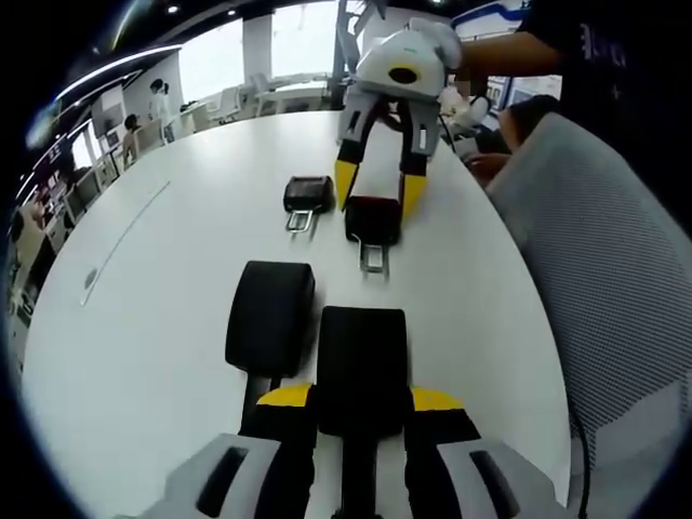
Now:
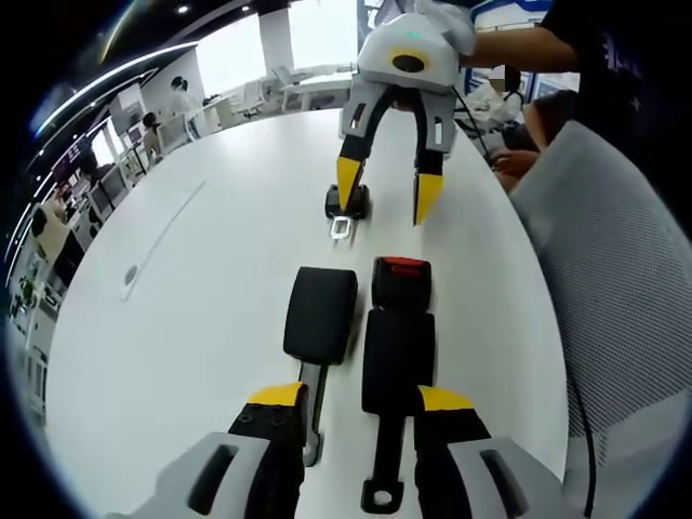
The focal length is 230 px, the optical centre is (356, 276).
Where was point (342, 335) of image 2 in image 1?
[294, 339]
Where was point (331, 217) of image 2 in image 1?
[290, 211]
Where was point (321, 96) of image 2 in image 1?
[296, 104]
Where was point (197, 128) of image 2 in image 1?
[173, 133]
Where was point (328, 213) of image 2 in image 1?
[286, 206]
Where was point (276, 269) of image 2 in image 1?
[229, 268]
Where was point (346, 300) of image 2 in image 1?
[299, 296]
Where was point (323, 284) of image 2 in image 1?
[275, 279]
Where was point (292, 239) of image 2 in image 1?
[248, 236]
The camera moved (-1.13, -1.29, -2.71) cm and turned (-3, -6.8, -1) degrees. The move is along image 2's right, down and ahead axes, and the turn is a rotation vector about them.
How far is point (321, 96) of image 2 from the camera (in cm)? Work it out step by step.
Same point in image 1: (296, 104)
Lens distortion: too large to triangulate
Estimated depth ≈ 158.9 cm
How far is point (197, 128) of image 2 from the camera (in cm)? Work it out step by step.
Same point in image 1: (173, 133)
Lens distortion: too large to triangulate
Estimated depth ≈ 198.9 cm
